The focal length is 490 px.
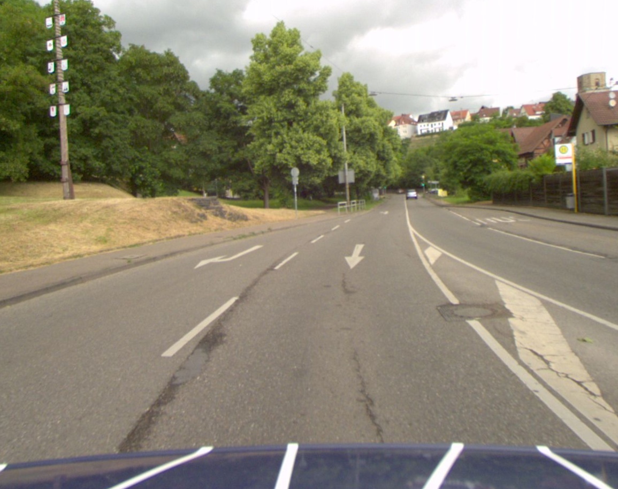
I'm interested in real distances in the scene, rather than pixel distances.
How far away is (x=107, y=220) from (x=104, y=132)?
2225 centimetres

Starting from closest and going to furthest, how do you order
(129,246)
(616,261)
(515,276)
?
1. (515,276)
2. (616,261)
3. (129,246)

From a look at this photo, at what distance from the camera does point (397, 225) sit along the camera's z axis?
24280mm

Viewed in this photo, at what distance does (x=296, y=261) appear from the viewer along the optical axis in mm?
12483

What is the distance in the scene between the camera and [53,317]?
23.7 feet

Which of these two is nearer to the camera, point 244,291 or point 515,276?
point 244,291

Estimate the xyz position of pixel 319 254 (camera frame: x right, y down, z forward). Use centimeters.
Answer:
(25, 24, 1377)

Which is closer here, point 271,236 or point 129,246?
point 129,246

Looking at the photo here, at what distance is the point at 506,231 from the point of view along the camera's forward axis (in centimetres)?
1947

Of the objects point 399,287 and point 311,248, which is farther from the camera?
point 311,248

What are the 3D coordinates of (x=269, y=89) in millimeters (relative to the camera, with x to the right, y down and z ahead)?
(-3292, -12526, 38125)

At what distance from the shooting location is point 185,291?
354 inches

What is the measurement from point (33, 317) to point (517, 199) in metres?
34.9

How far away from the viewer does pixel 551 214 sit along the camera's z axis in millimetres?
24672

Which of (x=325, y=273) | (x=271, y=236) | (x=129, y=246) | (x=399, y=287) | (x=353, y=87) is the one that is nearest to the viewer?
(x=399, y=287)

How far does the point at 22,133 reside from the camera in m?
32.6

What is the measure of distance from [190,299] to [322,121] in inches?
1178

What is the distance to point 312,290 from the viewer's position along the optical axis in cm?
881

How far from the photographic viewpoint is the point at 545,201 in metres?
30.6

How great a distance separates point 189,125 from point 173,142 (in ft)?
8.91

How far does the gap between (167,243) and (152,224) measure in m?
2.07

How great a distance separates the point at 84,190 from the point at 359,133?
28.7 m

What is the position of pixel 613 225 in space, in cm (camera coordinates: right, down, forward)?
(1065, -74, 1751)
